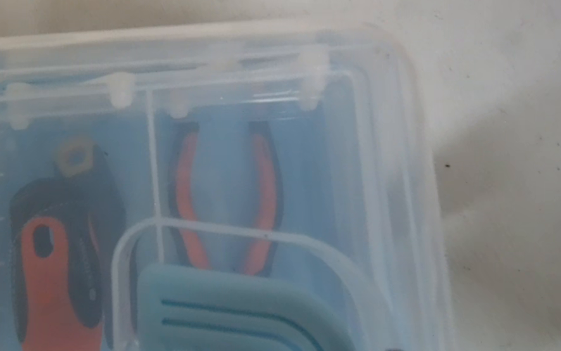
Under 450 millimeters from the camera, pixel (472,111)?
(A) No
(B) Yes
(B)
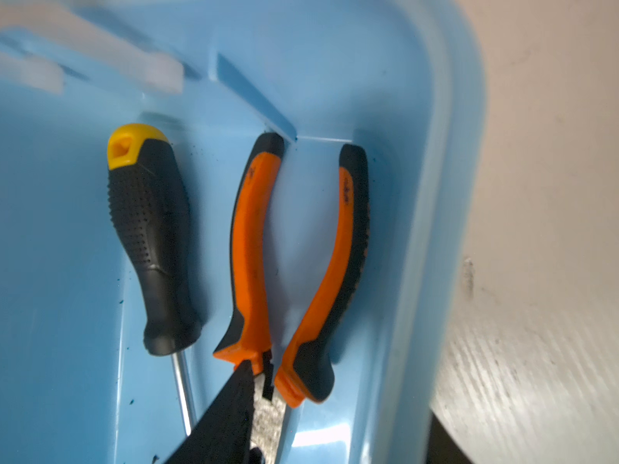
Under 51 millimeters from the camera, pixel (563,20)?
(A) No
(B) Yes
(A)
